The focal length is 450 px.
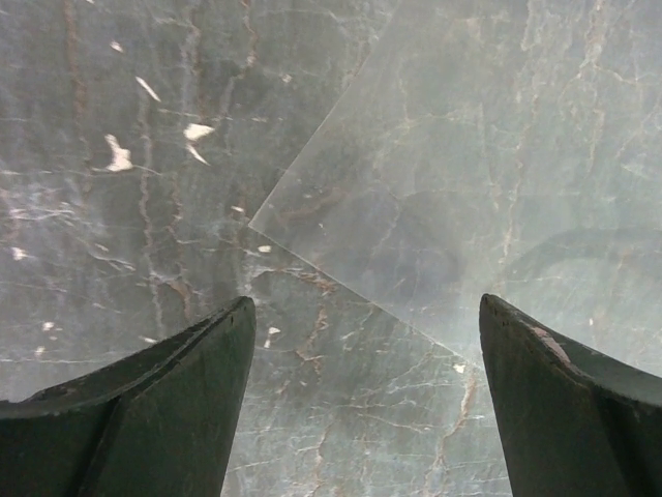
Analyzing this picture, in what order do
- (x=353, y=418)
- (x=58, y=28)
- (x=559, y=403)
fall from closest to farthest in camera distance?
(x=559, y=403) → (x=58, y=28) → (x=353, y=418)

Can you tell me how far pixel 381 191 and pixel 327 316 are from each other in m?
0.050

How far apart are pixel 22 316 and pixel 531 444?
0.162m

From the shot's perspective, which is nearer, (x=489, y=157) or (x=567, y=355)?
(x=567, y=355)

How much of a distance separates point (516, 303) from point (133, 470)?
0.452ft

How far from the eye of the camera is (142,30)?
0.130 m

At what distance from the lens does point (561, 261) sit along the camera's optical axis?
0.160m

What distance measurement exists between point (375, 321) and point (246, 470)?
85 mm

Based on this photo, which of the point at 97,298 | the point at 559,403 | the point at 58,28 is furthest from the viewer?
the point at 97,298

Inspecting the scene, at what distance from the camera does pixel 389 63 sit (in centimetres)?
13.5

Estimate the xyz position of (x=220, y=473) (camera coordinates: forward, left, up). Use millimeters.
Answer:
(117, 28, -58)

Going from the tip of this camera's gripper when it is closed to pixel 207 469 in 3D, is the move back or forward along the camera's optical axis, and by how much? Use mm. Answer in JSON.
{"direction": "back", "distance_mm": 41}

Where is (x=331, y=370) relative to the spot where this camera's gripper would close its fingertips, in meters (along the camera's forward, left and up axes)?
(0.023, 0.011, -0.027)

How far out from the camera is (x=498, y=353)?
0.121 meters

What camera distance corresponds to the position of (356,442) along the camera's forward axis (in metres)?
0.184

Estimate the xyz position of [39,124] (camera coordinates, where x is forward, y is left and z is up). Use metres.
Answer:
(0.138, 0.085, 0.036)

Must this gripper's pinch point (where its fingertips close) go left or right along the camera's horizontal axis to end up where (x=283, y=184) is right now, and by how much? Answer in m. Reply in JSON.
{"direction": "left", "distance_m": 0.027}

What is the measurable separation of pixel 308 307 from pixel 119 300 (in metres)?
0.064

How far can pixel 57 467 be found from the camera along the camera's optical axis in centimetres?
5.9

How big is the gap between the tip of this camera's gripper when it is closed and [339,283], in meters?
0.015

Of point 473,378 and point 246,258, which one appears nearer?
point 246,258

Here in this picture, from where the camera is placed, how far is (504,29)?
132mm

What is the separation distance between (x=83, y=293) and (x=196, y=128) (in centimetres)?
6.8

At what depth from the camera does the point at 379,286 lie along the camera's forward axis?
160 millimetres

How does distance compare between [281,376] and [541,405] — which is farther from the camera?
[281,376]

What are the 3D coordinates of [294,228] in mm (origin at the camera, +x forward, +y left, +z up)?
(152, 12, 7)

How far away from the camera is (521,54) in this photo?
0.135 m
